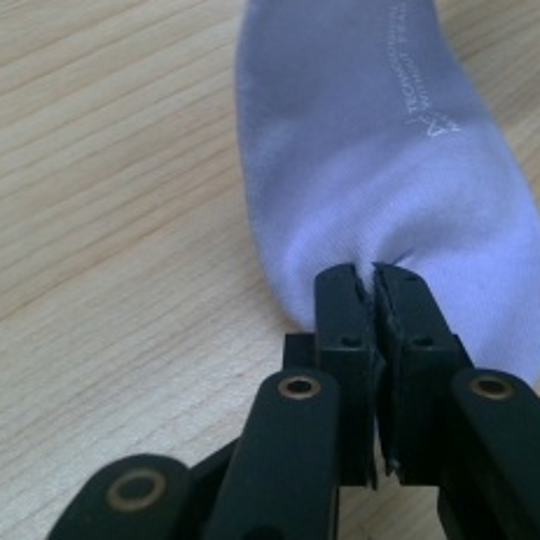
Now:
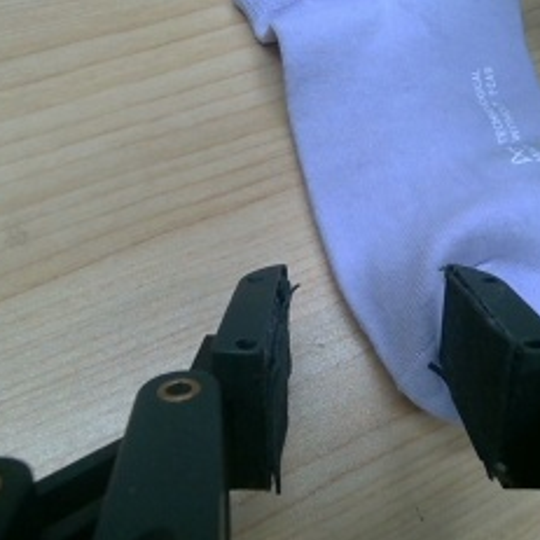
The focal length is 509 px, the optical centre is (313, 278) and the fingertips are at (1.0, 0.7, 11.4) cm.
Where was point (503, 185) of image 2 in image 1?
[424, 164]
